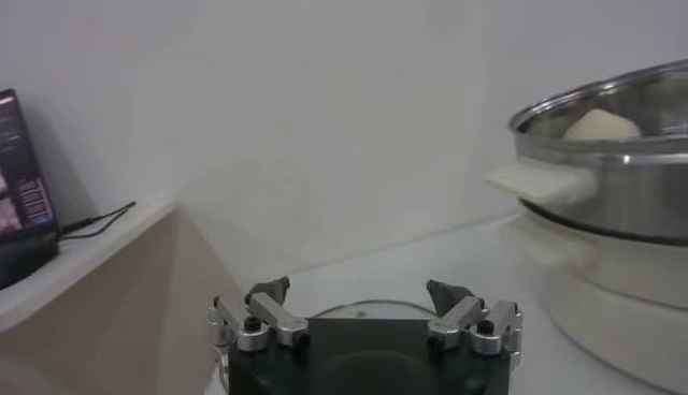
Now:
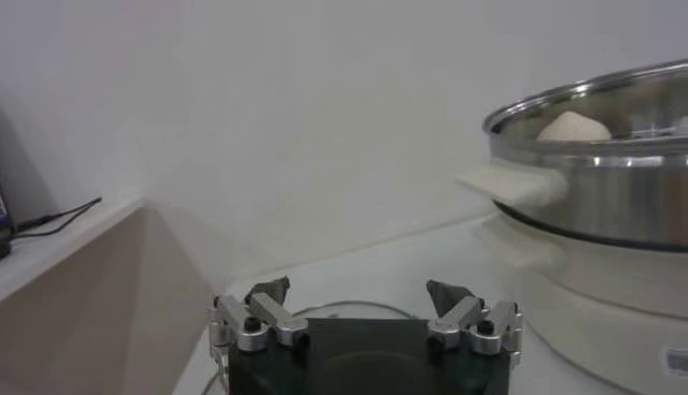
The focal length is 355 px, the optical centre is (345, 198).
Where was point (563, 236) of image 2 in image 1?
[593, 234]
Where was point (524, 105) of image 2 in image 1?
[549, 104]
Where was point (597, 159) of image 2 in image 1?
[626, 157]
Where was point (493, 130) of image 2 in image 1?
[519, 129]
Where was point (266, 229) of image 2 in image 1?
[292, 229]
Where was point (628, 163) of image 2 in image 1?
[659, 161]
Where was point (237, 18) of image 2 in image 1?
[263, 26]
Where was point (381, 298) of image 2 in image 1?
[406, 297]
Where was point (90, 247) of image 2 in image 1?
[126, 248]
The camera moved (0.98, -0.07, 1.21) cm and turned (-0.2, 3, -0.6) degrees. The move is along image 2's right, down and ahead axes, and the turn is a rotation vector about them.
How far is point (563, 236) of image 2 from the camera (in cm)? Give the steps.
In image 1: (593, 234)
Lens distortion: small
Corrected for the turn = (593, 234) rotated by (0.2, -3, 0.6) degrees = (566, 234)
Shift in x = 566 - 563 = 3 px, too small to triangulate
Estimated depth ≈ 26.8 cm
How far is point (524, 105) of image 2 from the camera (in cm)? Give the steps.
In image 1: (549, 104)
Lens distortion: small
Corrected for the turn = (549, 104) rotated by (0.2, -3, 0.6) degrees = (526, 107)
Shift in x = 526 - 524 = 2 px, too small to triangulate
Estimated depth ≈ 40.2 cm
